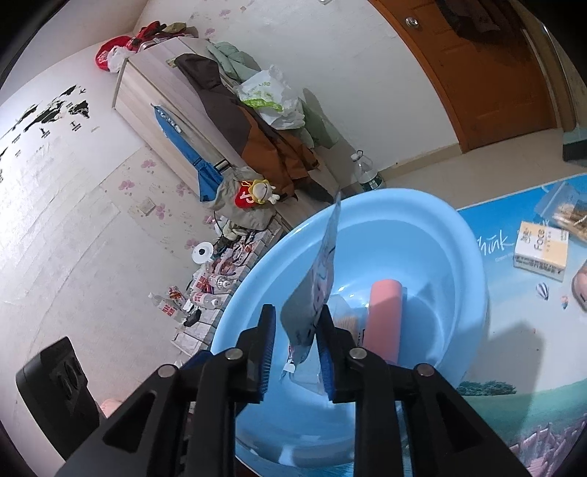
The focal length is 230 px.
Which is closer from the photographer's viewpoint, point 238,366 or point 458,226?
point 238,366

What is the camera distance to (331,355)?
0.258 ft

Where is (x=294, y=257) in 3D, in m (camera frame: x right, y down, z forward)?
(0.001, 0.006, 0.284)

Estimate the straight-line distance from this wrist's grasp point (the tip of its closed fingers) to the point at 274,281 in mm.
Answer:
154

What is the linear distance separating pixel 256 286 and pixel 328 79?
55.78 inches

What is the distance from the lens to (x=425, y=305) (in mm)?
186

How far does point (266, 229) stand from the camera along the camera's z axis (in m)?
1.081

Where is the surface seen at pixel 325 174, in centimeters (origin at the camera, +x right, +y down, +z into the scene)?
(22.8, -56.6, 154.4)

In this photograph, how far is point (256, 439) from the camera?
4.14 inches

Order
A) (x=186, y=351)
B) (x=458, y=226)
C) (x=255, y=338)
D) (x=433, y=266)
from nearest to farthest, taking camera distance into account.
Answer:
(x=255, y=338)
(x=458, y=226)
(x=433, y=266)
(x=186, y=351)

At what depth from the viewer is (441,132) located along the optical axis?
1.055m

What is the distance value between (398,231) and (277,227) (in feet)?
3.128

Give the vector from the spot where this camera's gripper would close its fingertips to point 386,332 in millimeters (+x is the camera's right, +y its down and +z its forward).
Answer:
(78, 32, 43)

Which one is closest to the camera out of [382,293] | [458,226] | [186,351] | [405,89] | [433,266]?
[458,226]

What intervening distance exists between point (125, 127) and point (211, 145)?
73.5 cm

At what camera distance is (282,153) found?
0.983 m

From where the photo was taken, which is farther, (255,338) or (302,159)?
(302,159)

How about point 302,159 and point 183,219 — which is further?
point 183,219

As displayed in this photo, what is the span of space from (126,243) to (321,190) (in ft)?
3.875

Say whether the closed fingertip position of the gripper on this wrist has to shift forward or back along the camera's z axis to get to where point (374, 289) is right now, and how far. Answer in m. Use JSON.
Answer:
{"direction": "forward", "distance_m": 0.083}

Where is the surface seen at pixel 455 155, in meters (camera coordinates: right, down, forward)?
(1.068, -0.644, 1.097)

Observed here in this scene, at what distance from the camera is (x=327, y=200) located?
4.634 feet

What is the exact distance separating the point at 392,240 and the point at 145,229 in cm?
124.0

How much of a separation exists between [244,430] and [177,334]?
106.4 centimetres

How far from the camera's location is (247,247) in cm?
106.1

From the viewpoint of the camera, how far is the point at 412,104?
3.316ft

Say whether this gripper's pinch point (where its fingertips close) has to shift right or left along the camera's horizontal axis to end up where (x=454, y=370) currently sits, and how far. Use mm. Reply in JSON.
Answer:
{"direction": "right", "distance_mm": 66}
